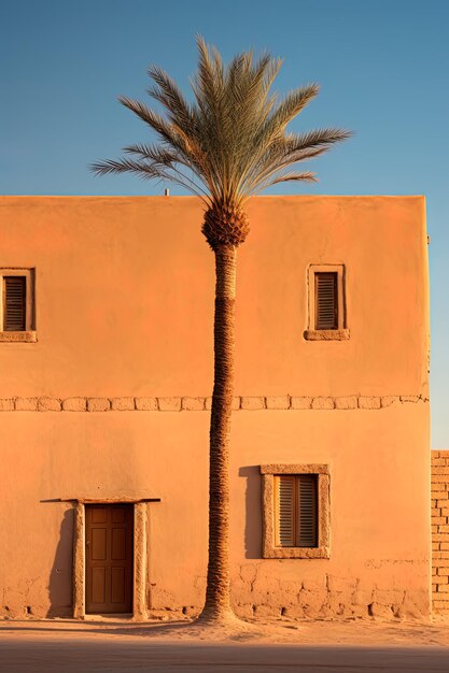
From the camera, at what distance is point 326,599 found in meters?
21.2

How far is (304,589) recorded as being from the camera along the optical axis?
21.2 meters

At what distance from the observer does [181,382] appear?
70.8 feet

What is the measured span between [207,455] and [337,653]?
5.48 m

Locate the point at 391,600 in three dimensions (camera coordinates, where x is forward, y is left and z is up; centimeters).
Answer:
(2122, -270, -428)

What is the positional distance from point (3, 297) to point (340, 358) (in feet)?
18.7

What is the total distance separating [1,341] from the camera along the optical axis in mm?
21688

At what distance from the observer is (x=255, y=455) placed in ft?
70.1

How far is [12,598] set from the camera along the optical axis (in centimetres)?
2120

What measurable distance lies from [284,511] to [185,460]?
1820 mm

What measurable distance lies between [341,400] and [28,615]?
6162 millimetres

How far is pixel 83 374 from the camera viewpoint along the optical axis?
70.9 ft

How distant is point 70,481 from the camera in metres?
21.4

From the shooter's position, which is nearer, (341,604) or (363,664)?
(363,664)

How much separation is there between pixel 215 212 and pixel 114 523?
17.9 feet

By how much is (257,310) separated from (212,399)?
7.71 feet

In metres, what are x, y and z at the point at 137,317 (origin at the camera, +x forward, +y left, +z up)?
(21.80, 1.45, 0.31)

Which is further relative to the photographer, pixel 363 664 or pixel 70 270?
pixel 70 270

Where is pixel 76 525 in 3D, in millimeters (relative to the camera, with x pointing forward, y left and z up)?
(21234, 2391, -3063)

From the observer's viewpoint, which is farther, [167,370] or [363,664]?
[167,370]

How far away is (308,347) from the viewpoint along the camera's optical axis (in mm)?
21656
